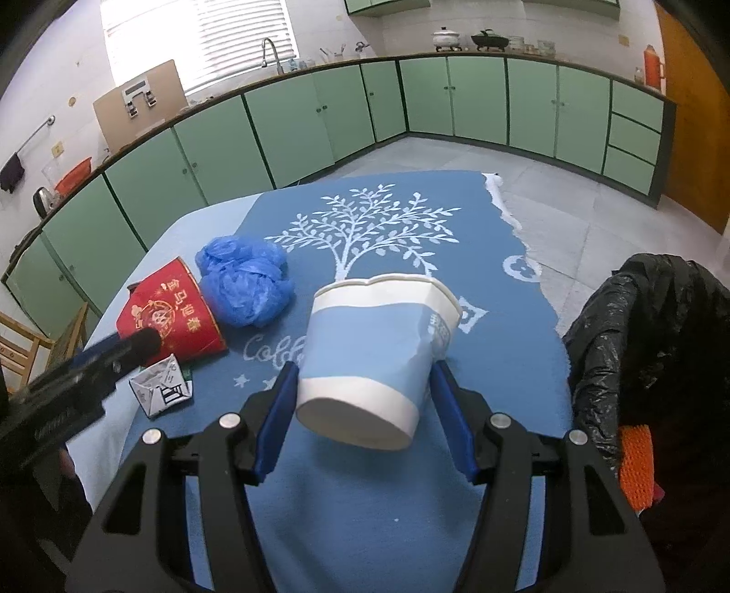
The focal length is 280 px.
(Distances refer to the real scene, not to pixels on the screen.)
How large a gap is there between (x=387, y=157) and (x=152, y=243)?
1631mm

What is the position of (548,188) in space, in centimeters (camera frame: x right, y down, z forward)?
(101.6, -61.5, 123.2)

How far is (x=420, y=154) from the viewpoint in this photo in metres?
1.76

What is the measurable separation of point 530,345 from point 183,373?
0.26 meters

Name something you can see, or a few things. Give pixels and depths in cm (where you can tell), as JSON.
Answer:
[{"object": "blue-and-white paper cup", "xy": [374, 351], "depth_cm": 10.4}, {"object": "black trash bag", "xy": [648, 342]}, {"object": "blue tablecloth", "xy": [388, 525], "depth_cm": 10.1}, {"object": "wooden chair", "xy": [31, 360]}]

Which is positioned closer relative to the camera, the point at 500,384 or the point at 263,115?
the point at 500,384

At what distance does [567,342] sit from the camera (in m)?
0.16

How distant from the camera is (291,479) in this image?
0.413 ft

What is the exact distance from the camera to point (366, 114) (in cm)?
175.8

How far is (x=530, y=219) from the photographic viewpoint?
41.67 inches

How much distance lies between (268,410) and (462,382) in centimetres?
11.0

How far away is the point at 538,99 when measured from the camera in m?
1.18

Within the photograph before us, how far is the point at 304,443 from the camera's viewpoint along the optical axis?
5.54 inches

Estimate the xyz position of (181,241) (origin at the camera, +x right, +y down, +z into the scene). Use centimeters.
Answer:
(-29.6, -9.0, 36.7)

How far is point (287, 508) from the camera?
0.371ft

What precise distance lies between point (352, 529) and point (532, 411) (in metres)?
0.11

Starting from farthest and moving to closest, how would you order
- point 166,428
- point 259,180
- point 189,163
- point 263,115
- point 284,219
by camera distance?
1. point 259,180
2. point 263,115
3. point 189,163
4. point 284,219
5. point 166,428

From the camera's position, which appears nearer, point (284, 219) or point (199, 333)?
point (199, 333)
